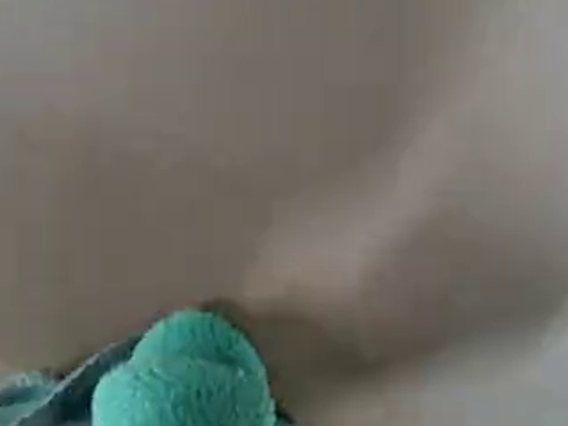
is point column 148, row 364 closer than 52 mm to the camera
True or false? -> false
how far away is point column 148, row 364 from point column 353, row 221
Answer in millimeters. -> about 45 mm
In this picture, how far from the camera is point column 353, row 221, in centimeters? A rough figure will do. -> about 11 cm
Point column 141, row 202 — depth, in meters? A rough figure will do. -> about 0.12 m
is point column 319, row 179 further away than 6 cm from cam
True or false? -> true
